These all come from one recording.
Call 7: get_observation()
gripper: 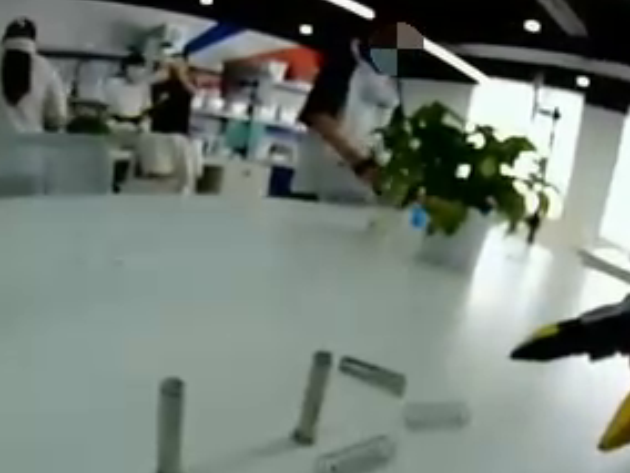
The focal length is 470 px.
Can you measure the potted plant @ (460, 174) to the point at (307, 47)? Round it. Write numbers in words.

four hundred eighty-eight centimetres

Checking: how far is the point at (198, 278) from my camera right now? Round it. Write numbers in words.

fifty-five centimetres

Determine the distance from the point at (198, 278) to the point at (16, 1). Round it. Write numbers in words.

five hundred one centimetres

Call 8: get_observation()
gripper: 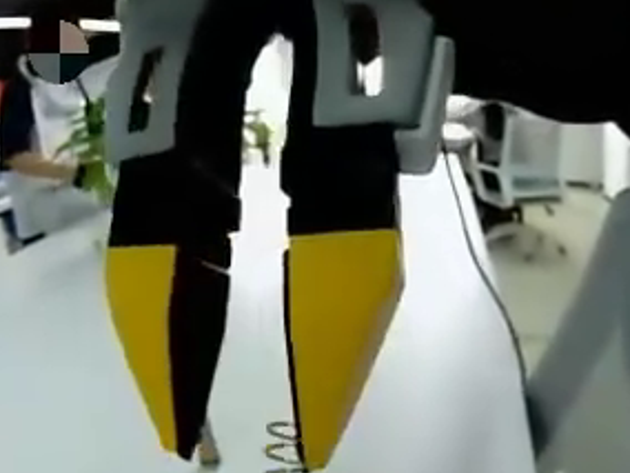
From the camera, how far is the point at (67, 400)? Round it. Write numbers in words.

thirty-seven centimetres

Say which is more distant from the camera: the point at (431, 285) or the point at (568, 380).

the point at (431, 285)

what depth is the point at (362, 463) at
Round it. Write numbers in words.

twenty-six centimetres

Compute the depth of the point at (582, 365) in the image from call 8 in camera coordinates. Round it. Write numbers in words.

twenty-seven centimetres

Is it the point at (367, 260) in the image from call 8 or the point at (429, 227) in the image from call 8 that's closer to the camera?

the point at (367, 260) in the image from call 8

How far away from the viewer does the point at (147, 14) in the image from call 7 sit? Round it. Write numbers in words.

four hundred fifty-eight centimetres

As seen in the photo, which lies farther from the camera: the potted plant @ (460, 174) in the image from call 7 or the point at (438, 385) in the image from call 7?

the potted plant @ (460, 174) in the image from call 7

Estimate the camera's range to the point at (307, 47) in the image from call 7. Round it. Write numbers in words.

five hundred twenty-six centimetres

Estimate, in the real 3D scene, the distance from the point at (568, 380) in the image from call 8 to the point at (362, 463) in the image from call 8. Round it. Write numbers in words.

sixteen centimetres

